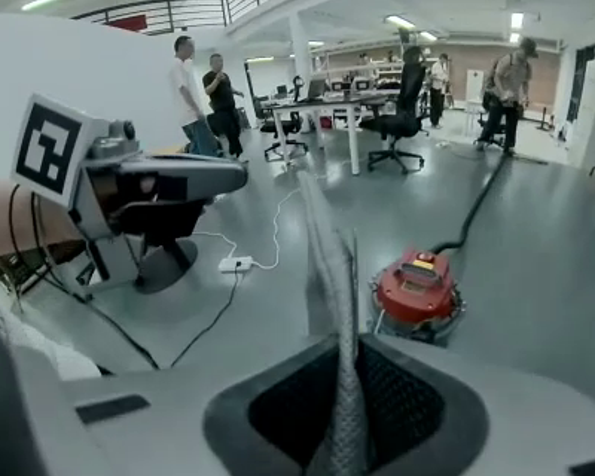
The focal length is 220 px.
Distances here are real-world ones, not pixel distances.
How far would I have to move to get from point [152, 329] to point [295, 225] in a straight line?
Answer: approximately 119.7 cm
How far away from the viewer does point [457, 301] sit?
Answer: approximately 57.2 cm
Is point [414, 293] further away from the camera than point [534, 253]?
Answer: no
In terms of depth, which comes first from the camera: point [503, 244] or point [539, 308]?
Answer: point [539, 308]
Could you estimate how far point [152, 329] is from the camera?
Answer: approximately 125.0 cm
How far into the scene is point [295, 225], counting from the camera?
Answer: approximately 177.5 cm
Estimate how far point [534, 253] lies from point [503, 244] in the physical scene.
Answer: approximately 22.0 cm
